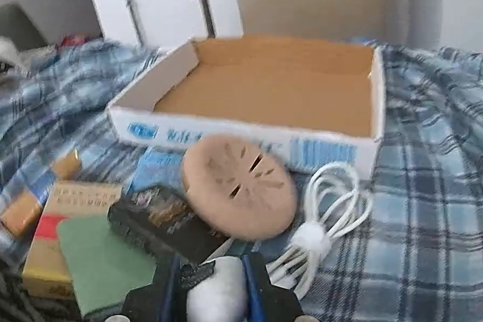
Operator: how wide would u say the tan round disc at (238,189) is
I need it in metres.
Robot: 0.077 m
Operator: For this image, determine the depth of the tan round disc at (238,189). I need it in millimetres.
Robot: 203 mm
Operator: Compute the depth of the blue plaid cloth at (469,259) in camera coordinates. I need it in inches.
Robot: 6.2 in
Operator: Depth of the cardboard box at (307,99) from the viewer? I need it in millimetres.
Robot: 328 mm
